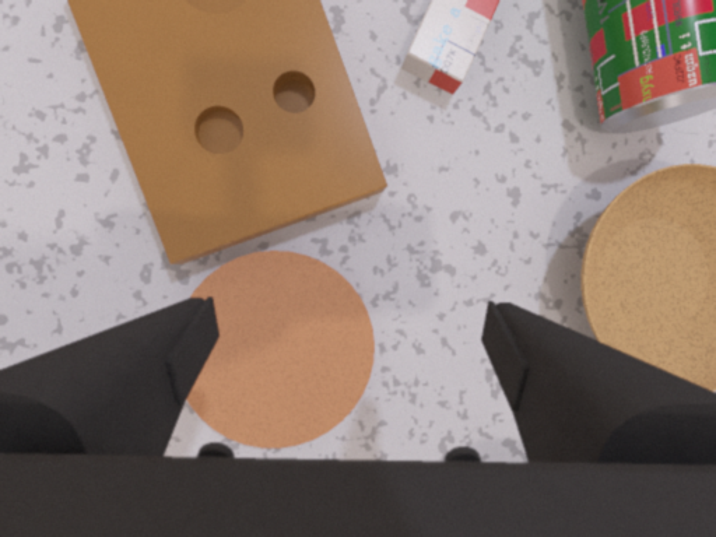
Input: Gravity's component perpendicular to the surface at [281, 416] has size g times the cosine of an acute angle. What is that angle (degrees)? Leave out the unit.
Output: 0
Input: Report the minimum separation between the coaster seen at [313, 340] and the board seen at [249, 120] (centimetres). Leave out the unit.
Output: 0.6
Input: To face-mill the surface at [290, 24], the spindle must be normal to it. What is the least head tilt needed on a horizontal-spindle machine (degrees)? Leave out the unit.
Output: 90
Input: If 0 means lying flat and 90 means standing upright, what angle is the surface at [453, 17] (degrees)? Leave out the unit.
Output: 0
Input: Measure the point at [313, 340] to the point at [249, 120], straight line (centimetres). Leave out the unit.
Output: 10.8
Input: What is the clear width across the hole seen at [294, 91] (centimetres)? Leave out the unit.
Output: 2.0
